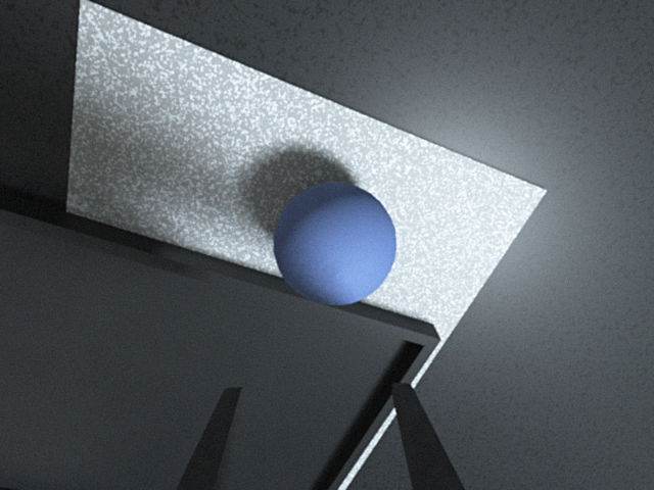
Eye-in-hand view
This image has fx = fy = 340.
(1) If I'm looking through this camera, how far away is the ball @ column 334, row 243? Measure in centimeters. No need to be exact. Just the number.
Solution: 13
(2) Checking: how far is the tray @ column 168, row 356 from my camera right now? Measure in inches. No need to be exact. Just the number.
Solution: 9
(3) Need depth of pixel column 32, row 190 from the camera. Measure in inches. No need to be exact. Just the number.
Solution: 7
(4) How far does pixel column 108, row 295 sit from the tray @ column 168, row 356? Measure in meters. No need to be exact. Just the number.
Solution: 0.05
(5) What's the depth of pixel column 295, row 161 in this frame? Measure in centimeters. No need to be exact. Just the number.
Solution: 17
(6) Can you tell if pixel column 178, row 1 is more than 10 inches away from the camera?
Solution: no
